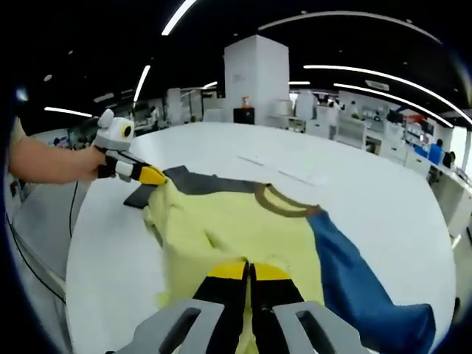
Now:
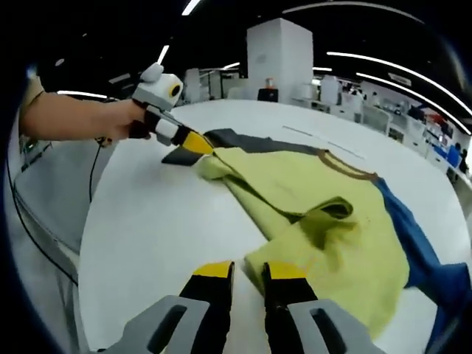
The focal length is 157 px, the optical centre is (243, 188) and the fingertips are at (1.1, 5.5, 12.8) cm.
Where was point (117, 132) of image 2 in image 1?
[87, 175]
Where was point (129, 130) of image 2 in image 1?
[97, 172]
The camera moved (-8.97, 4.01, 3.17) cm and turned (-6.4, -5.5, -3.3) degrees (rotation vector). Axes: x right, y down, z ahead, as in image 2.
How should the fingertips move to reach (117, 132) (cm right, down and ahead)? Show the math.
In image 1: (87, 175)
Lens distortion: too large to triangulate
Depth by eye ≈ 17.5 cm
Right of the camera ≈ -19.7 cm
Down from the camera ≈ -8.8 cm
From the fingertips = (right, down, depth) − fingertips = (-19.7, -8.8, 17.5) − (1.1, 5.5, 12.8) = (-20.8, -14.3, 4.7) cm
Is that point where the fingertips would close? no
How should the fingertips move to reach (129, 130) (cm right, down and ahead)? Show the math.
In image 1: (97, 172)
Lens distortion: too large to triangulate
Depth by eye ≈ 19.6 cm
Right of the camera ≈ -18.8 cm
Down from the camera ≈ -9.5 cm
From the fingertips = (right, down, depth) − fingertips = (-18.8, -9.5, 19.6) − (1.1, 5.5, 12.8) = (-19.9, -15.0, 6.8) cm
Is that point where the fingertips would close? no
